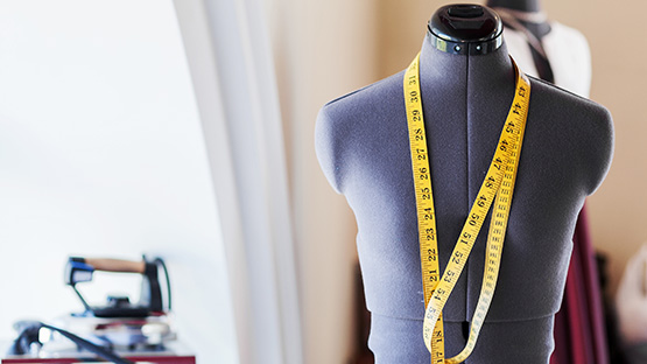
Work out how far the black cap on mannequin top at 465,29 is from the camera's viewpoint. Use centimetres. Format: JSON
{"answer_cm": 159}

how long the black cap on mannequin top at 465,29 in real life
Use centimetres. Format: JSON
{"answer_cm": 11}

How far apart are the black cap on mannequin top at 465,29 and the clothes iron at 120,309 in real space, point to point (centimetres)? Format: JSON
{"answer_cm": 94}

